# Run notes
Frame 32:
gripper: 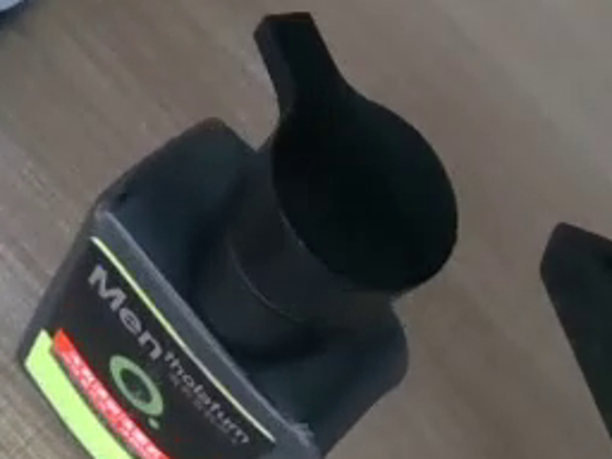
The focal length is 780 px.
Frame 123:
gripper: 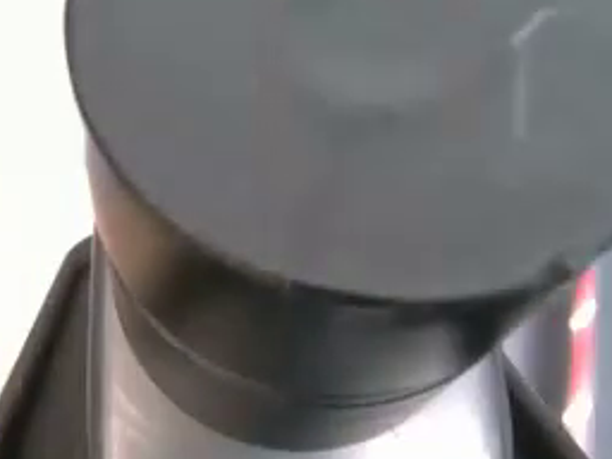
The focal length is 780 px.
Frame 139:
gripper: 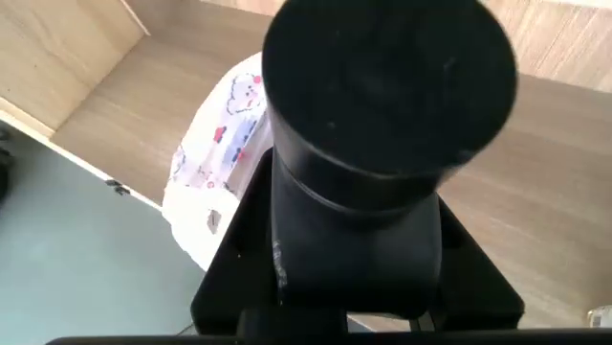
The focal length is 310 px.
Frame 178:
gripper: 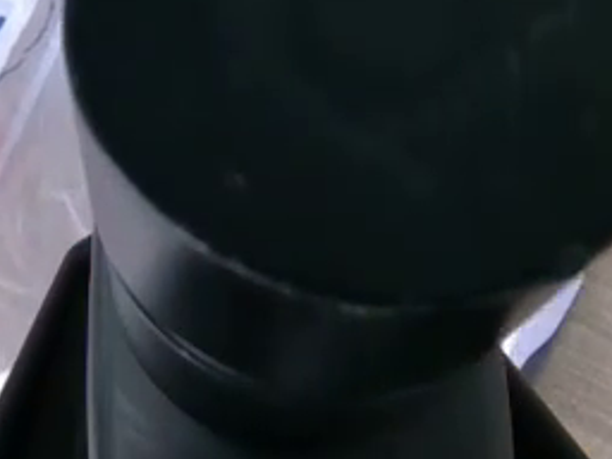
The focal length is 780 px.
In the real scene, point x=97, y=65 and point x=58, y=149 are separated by thirty-five centimetres, point to point.
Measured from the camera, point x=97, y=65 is five centimetres away.
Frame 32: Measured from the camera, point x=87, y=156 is twenty-four centimetres away.
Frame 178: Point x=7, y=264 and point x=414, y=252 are thirty-five centimetres apart.
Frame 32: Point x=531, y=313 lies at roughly twenty-nine centimetres from the camera.
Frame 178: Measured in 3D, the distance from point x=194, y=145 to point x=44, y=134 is thirty-six centimetres.
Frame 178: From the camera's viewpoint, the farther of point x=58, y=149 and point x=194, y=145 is point x=58, y=149.
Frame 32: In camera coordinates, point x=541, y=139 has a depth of thirty-four centimetres.
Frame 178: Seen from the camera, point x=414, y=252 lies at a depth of four centimetres.
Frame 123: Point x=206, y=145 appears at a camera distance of five centimetres.
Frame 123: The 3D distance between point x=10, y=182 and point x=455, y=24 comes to seventy centimetres.
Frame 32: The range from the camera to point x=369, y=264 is eleven centimetres.
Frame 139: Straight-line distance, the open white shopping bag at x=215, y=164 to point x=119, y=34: forty-seven centimetres.
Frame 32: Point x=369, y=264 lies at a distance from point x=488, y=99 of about twenty-four centimetres.
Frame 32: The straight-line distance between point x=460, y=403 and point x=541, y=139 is twelve centimetres.
